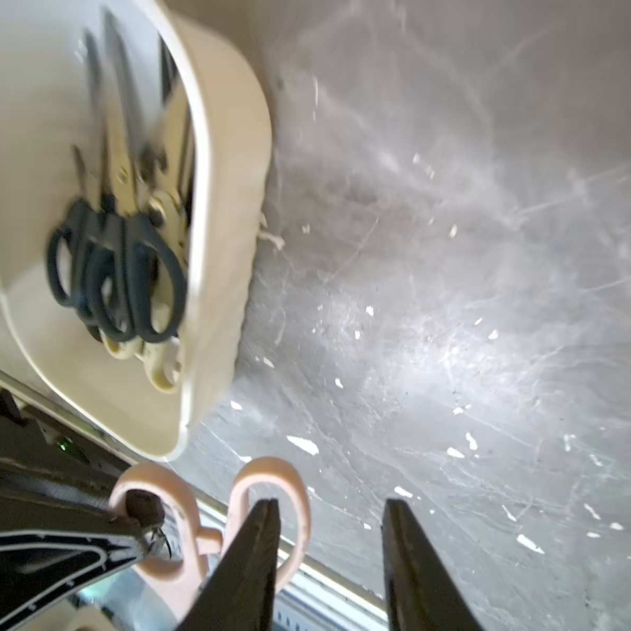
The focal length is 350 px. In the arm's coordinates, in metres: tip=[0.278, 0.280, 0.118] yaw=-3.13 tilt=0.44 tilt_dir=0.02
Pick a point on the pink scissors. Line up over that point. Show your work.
Pink scissors: at (205, 540)
Spot straight below the gripper: (421, 320)
Error right in the picture ≈ -0.041 m
Error up in the picture ≈ -0.027 m
Picture right, in the arm's axes = (cos(yaw), sin(yaw)) = (cos(-3.13), sin(-3.13)) = (-1.000, -0.012)
Picture up, in the arm's axes = (-sin(yaw), cos(yaw)) = (0.012, -1.000)
Move = error right × picture right + error up × picture up = -0.041 × (-1.000, -0.012) + (-0.027) × (0.012, -1.000) = (0.041, 0.027) m
Goal = tip + move = (0.278, 0.280) + (0.041, 0.027) = (0.319, 0.307) m
Length of the move = √(0.041² + 0.027²) = 0.049 m
Lined up already (within 0.02 m)? 0.049 ≥ 0.02, so no
